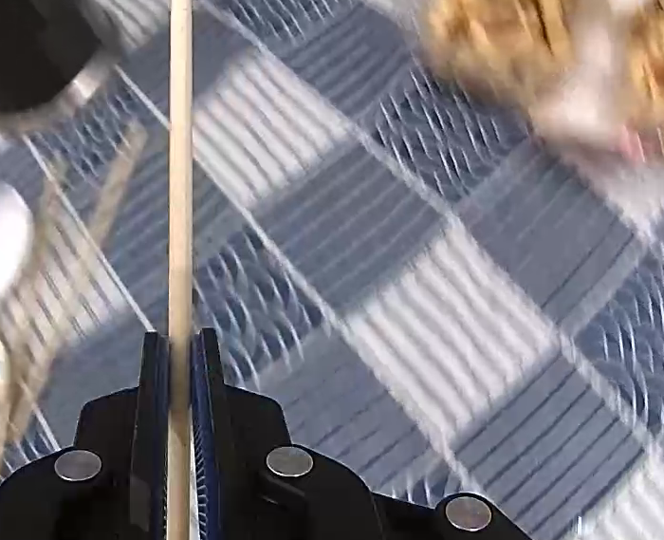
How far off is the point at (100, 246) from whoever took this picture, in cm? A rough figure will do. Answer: 29 cm
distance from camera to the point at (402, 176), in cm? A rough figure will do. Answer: 29 cm
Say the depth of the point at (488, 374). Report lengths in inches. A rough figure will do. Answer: 10 in
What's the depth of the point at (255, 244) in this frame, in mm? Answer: 285 mm
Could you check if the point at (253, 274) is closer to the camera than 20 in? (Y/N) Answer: Y
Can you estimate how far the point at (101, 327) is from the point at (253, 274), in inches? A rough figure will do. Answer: 3 in
